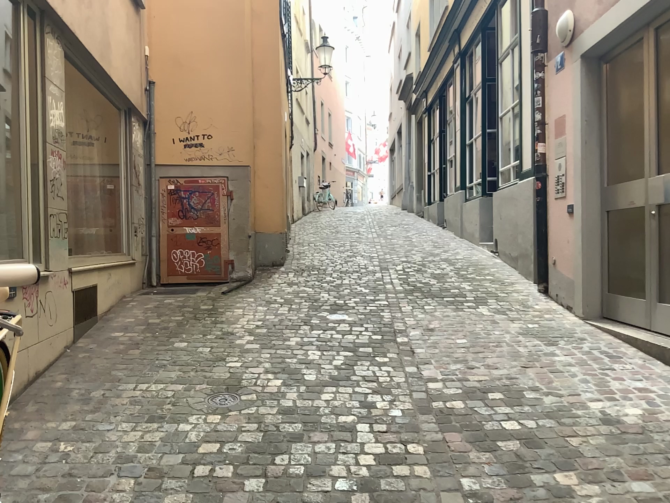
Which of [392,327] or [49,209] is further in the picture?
[392,327]

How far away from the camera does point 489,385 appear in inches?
127

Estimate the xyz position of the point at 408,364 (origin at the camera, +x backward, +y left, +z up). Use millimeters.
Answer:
(-3621, -511, -727)

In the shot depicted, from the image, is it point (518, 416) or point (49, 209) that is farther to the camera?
point (49, 209)

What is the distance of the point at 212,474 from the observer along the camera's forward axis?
7.38 ft

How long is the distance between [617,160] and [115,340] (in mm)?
4127

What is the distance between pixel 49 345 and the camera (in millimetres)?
3441

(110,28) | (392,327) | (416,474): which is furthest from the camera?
(110,28)

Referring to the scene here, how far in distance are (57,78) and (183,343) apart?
6.46 ft

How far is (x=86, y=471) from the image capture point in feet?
7.42

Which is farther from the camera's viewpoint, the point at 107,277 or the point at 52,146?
the point at 107,277

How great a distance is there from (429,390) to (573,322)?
214 centimetres

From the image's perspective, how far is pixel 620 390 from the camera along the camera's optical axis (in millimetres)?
3053

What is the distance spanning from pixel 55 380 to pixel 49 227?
3.14 feet

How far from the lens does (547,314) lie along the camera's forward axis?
4980 millimetres

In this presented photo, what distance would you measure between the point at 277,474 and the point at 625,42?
4120 mm

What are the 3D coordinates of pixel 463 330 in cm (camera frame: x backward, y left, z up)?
(-442, -106, -62)

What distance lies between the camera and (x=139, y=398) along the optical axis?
3018 mm

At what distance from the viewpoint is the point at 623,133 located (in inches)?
173

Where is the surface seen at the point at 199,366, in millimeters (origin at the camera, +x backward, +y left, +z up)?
(-3529, 823, -725)

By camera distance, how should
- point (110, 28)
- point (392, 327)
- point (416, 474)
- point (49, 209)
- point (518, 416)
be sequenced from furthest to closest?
point (110, 28)
point (392, 327)
point (49, 209)
point (518, 416)
point (416, 474)

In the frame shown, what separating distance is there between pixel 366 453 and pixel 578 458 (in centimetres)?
89

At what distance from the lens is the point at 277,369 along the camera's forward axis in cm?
349
